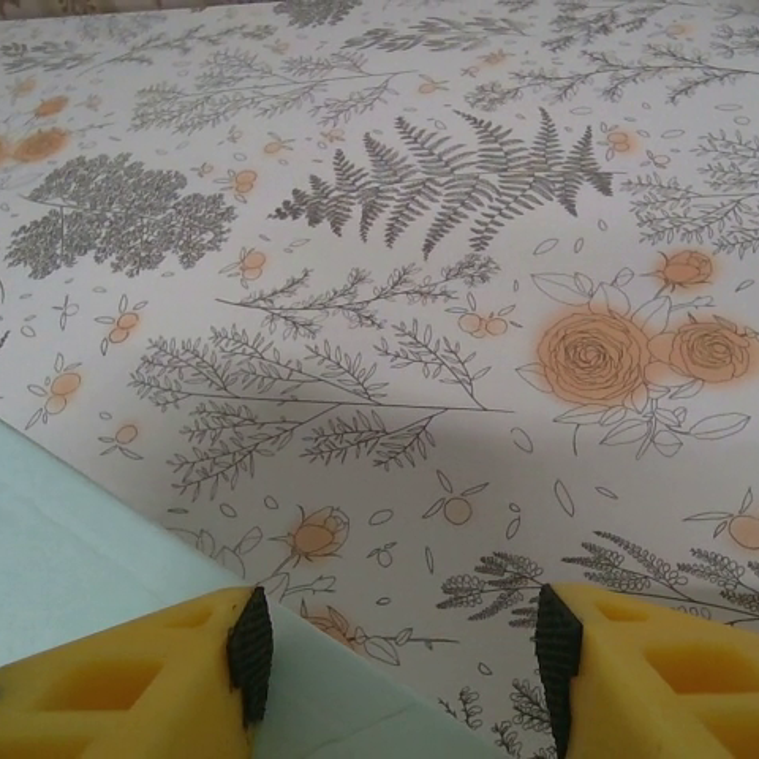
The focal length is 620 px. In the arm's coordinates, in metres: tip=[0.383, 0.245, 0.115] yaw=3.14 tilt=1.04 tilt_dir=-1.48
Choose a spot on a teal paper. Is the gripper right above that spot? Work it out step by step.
Teal paper: at (15, 538)
Spot straight below the gripper: (459, 698)
Gap right in the image ~ -0.074 m
Gap up in the image ~ 0.018 m
Image right, in the arm's axes = (cos(yaw), sin(yaw)) = (cos(3.14), sin(3.14)) = (-1.000, 0.002)
Image up, in the arm's axes = (-sin(yaw), cos(yaw)) = (-0.002, -1.000)
Move = gap right * image right + gap up * image up = -0.074 * (-1.000, 0.002) + 0.018 * (-0.002, -1.000) = (0.074, -0.018) m
New position = tip + move = (0.383, 0.245) + (0.074, -0.018) = (0.457, 0.227) m
Length of the move = sqrt(0.074**2 + (-0.018)**2) = 0.076 m
Lined up (within 0.02 m)? 0.076 >= 0.02, so no
